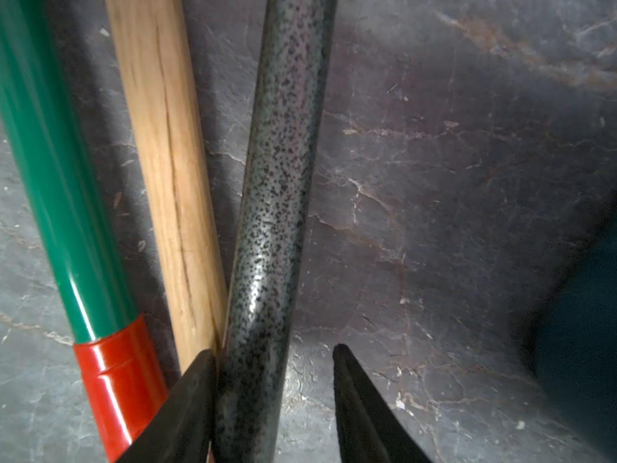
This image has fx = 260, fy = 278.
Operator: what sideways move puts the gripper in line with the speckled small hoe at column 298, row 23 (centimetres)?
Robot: right 0.6 centimetres
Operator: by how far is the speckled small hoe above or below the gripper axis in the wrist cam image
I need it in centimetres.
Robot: up 10.3 centimetres
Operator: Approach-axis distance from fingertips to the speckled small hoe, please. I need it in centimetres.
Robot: 2.9 centimetres
